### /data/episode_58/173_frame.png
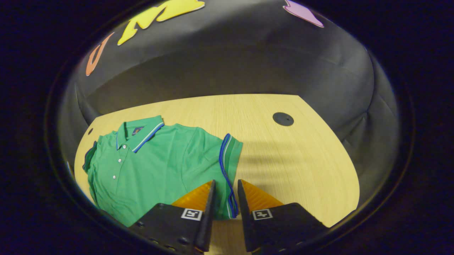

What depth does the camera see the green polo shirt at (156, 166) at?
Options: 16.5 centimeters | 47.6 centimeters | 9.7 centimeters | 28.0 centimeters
16.5 centimeters
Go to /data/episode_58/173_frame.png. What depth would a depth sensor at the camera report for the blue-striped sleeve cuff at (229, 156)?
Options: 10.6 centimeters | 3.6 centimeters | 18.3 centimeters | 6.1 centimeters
18.3 centimeters
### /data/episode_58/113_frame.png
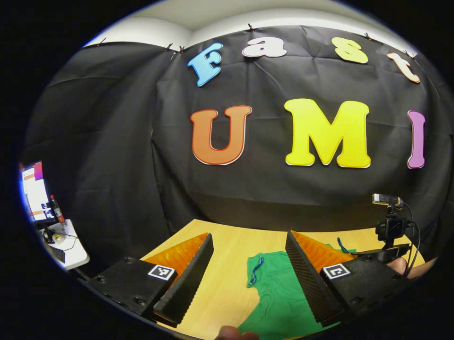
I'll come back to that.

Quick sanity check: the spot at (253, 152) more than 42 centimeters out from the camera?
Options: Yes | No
Yes
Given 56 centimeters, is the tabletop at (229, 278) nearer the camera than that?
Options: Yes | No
Yes
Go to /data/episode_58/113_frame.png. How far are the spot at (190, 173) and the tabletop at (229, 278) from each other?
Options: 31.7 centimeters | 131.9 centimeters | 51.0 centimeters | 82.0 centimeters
51.0 centimeters
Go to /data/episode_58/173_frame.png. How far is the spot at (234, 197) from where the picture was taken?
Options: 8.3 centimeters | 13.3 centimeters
13.3 centimeters
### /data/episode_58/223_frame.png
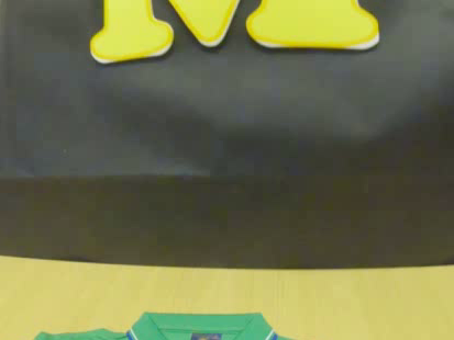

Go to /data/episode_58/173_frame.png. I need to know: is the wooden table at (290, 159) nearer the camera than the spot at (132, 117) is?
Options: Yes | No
Yes
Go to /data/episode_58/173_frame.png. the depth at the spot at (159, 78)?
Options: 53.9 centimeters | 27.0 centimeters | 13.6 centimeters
27.0 centimeters
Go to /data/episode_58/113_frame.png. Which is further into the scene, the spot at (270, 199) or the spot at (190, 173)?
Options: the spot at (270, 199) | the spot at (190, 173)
the spot at (190, 173)
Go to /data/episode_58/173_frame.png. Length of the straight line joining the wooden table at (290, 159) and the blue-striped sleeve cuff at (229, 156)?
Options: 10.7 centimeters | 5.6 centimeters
10.7 centimeters
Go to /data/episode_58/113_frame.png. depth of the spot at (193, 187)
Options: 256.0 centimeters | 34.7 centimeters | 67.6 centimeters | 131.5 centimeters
67.6 centimeters
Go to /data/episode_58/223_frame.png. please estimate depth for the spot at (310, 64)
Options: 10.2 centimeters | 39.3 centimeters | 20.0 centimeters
39.3 centimeters
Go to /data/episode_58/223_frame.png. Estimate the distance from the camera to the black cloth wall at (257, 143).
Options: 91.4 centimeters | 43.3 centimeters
43.3 centimeters
